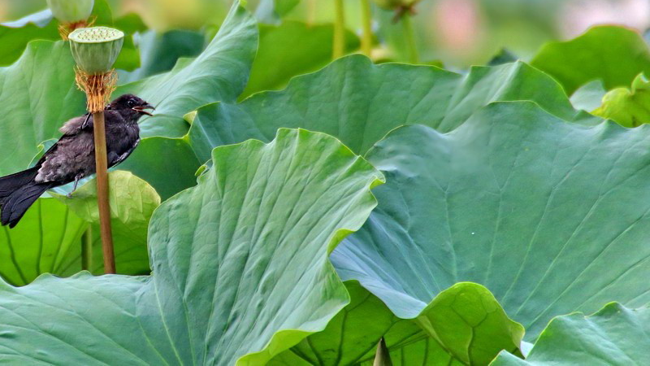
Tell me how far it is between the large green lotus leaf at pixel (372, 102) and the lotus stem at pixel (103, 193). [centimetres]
38.6
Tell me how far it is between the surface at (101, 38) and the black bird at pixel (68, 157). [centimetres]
17.1
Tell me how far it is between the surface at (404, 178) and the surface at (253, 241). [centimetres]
19.9
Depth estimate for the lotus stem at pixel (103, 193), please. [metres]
1.320
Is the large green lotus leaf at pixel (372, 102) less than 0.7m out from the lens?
No.
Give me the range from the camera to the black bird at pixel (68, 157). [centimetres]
138.5
